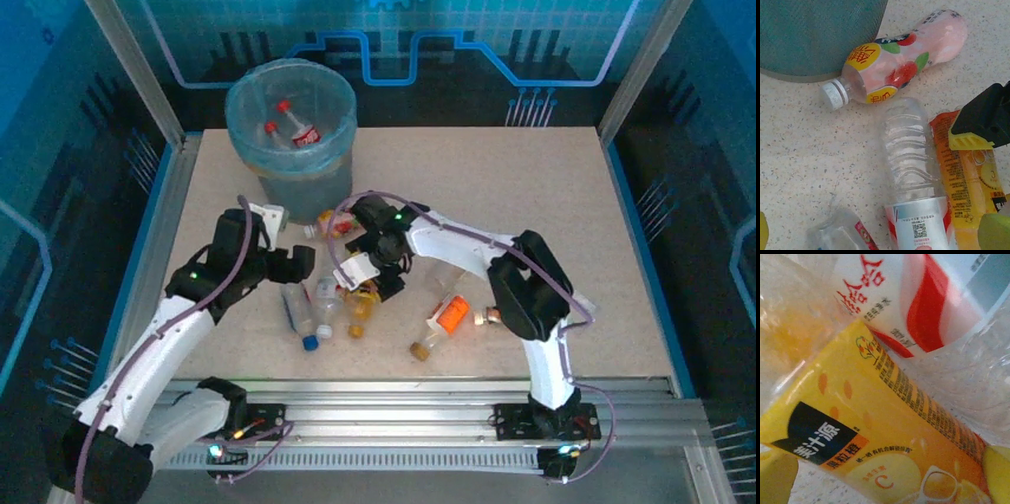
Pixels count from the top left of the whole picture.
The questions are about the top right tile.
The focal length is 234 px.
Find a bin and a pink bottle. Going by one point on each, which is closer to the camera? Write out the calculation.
Bin: pixel (797, 33), depth ≈ 21.7 cm
Pink bottle: pixel (899, 63), depth ≈ 25.5 cm
Comparison: 21.7 < 25.5
Closer: bin
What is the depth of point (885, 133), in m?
0.28
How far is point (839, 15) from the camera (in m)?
0.21
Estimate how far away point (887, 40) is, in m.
0.26
